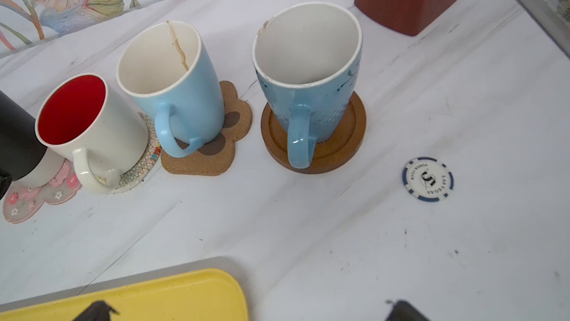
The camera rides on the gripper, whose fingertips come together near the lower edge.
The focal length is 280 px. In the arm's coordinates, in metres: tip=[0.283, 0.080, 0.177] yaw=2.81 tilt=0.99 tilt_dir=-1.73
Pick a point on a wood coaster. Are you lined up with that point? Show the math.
Wood coaster: pixel (334, 151)
Where the gripper would land if lowered straight down: (294, 319)
Offset right in the picture ≈ 0.052 m
Offset up in the picture ≈ 0.137 m
Picture right, in the arm's axes = (cos(yaw), sin(yaw)) = (cos(2.81), sin(2.81)) = (-0.946, 0.326)
Picture up, in the arm's axes = (-sin(yaw), cos(yaw)) = (-0.326, -0.946)
Move = offset right × picture right + offset up × picture up = 0.052 × (-0.946, 0.326) + 0.137 × (-0.326, -0.946) = (-0.094, -0.113) m
Target = tip + move = (0.283, 0.080) + (-0.094, -0.113) = (0.189, -0.033) m
Length of the move = √((-0.094)² + (-0.113)²) = 0.147 m
Lined up (within 0.02 m)? 0.147 ≥ 0.02, so no
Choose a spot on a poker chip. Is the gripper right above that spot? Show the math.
Poker chip: pixel (426, 175)
Where the gripper would land if lowered straight down: (294, 319)
Offset right in the picture ≈ 0.130 m
Offset up in the picture ≈ 0.107 m
Picture right, in the arm's axes = (cos(yaw), sin(yaw)) = (cos(2.81), sin(2.81)) = (-0.946, 0.326)
Picture up, in the arm's axes = (-sin(yaw), cos(yaw)) = (-0.326, -0.946)
Move = offset right × picture right + offset up × picture up = 0.130 × (-0.946, 0.326) + 0.107 × (-0.326, -0.946) = (-0.158, -0.059) m
Target = tip + move = (0.283, 0.080) + (-0.158, -0.059) = (0.125, 0.021) m
Length of the move = √((-0.158)² + (-0.059)²) = 0.169 m
Lined up (within 0.02 m)? 0.169 ≥ 0.02, so no
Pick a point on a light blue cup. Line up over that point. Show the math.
Light blue cup: pixel (165, 71)
Where the gripper would land if lowered straight down: (294, 319)
Offset right in the picture ≈ -0.110 m
Offset up in the picture ≈ 0.218 m
Picture right, in the arm's axes = (cos(yaw), sin(yaw)) = (cos(2.81), sin(2.81)) = (-0.946, 0.326)
Picture up, in the arm's axes = (-sin(yaw), cos(yaw)) = (-0.326, -0.946)
Move = offset right × picture right + offset up × picture up = -0.110 × (-0.946, 0.326) + 0.218 × (-0.326, -0.946) = (0.033, -0.242) m
Target = tip + move = (0.283, 0.080) + (0.033, -0.242) = (0.316, -0.162) m
Length of the move = √(0.033² + (-0.242)²) = 0.244 m
Already lined up (within 0.02 m)? 0.244 ≥ 0.02, so no
